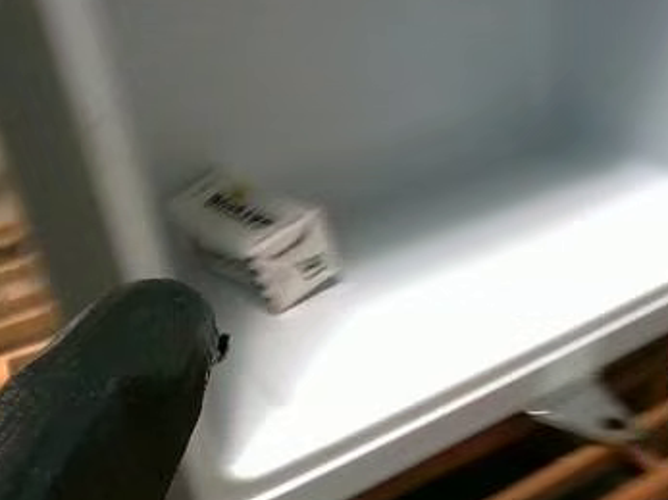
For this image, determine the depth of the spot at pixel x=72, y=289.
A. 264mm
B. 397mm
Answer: A
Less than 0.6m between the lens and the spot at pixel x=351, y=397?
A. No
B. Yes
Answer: B
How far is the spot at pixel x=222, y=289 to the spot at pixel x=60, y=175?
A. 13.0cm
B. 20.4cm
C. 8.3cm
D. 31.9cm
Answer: B
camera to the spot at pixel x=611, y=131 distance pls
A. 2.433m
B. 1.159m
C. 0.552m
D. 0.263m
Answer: C
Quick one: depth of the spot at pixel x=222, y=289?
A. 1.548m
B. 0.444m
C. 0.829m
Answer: B
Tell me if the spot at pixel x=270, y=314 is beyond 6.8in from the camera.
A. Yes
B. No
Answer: A
